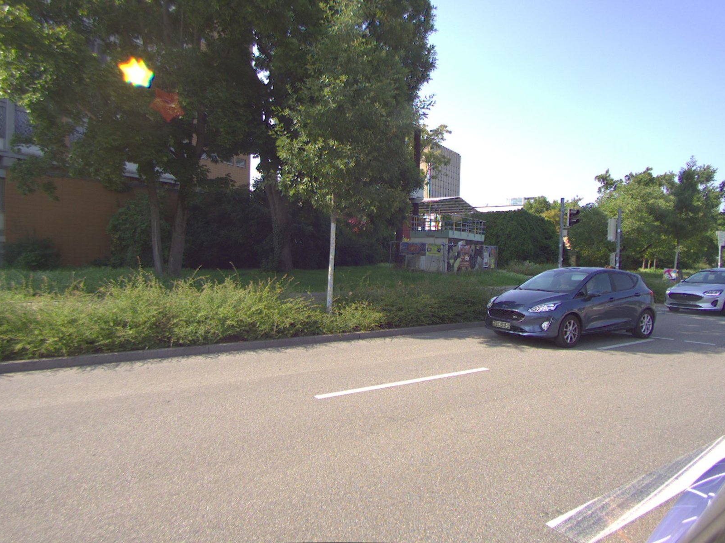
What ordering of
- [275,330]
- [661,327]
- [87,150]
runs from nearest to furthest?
1. [275,330]
2. [661,327]
3. [87,150]

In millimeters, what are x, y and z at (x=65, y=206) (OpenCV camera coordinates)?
(-15031, -3155, 22018)

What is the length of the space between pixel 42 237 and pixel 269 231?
1123 cm

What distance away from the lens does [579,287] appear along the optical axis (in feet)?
29.0

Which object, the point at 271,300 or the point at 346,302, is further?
the point at 346,302

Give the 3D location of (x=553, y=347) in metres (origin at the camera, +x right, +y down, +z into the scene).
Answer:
(3.41, 1.31, 8.24)

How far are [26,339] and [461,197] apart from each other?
6931 centimetres

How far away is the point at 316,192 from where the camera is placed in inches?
377

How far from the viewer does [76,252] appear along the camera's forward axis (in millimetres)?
22527

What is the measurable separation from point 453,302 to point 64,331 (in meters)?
7.81

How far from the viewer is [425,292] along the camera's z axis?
35.9 feet

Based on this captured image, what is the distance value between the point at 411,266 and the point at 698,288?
14.0 meters

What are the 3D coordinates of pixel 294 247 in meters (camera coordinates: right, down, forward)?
(-3.88, -1.30, 25.42)

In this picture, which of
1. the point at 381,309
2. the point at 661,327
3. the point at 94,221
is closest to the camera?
the point at 381,309

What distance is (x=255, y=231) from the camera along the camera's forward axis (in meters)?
25.9

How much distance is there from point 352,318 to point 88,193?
799 inches

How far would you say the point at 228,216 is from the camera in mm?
27272

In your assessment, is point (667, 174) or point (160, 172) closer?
point (160, 172)

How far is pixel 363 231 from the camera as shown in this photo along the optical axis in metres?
18.3

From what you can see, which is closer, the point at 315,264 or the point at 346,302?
the point at 346,302

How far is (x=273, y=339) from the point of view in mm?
7995

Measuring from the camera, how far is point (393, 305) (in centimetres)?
999

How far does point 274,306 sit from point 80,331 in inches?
125
